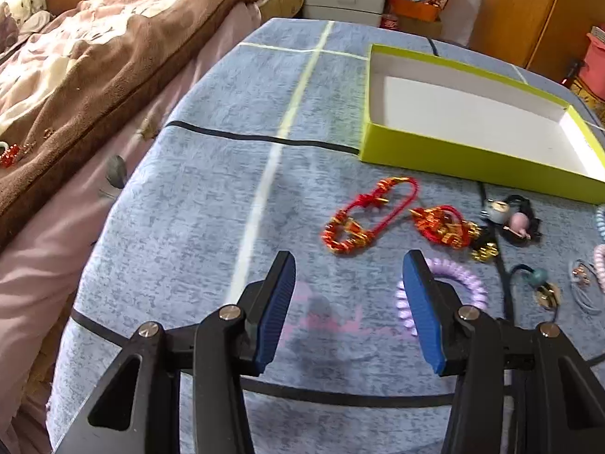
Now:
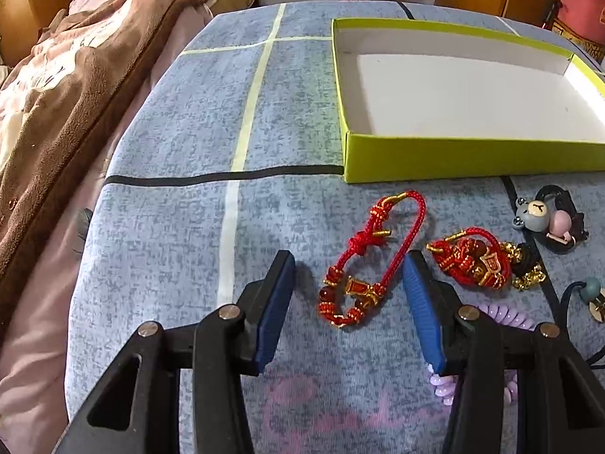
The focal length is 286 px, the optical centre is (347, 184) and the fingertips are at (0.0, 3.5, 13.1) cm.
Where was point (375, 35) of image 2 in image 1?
[403, 63]
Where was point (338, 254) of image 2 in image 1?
[345, 203]
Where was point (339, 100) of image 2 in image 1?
[366, 105]
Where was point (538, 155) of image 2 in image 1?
[511, 170]
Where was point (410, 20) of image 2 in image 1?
[434, 56]
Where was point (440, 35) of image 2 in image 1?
[459, 72]
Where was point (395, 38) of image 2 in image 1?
[418, 68]
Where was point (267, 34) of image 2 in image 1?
[315, 44]
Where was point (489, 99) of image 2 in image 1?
[484, 128]
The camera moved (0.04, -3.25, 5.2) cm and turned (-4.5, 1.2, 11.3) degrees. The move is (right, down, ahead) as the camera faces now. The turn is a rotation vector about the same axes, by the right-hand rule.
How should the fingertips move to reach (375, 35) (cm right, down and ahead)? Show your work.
In image 1: (403, 63)
Lens distortion: too large to triangulate
Depth ≈ 22.1 cm
Right of the camera ≈ 2.4 cm
Down from the camera ≈ -12.8 cm
From the fingertips = (right, down, depth) − fingertips = (2.4, -12.8, 22.1) − (0.0, 3.5, 13.1) = (2.4, -16.3, 9.0) cm
Between the fingers? no
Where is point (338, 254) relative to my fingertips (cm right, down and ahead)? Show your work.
In image 1: (345, 203)
Lens distortion: small
Corrected for the turn = (345, 203) rotated by (4.5, -1.2, -11.3) degrees = (341, 181)
Shift in y = 181 − 254 = -73 px
Pixels from centre = 181 − 184 = -3 px
Depth = (focal length × move down − pixels from centre × move ahead) / shift = (286 × (-3.25) − (-3) × 5.2) / (-73) = (-929.5 − (-15.6)) / (-73) = -913.9 / (-73) = 12.5 cm
Right of the camera = (x − centre x) × depth / focal length = (338 − 347) × 12.5 / 286 = -0.4 cm
Down from the camera = (y − centre y) × depth / focal length = (254 − 184) × 12.5 / 286 = 3.1 cm
From the fingertips = (right, down, depth) − fingertips = (-0.4, 3.1, 12.5) − (0.0, 3.5, 13.1) = (-0.4, -0.4, -0.6) cm
Between the fingers? yes
